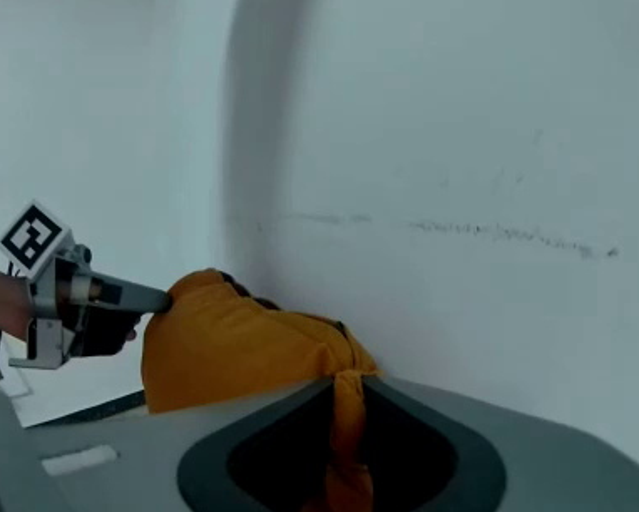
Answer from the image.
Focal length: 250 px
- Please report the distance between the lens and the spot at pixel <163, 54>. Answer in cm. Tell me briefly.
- Looks like 52.2 centimetres.
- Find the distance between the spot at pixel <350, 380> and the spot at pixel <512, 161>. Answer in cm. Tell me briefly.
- I get 11.5 centimetres.
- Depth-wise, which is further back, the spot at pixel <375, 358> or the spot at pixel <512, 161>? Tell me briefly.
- The spot at pixel <375, 358>.
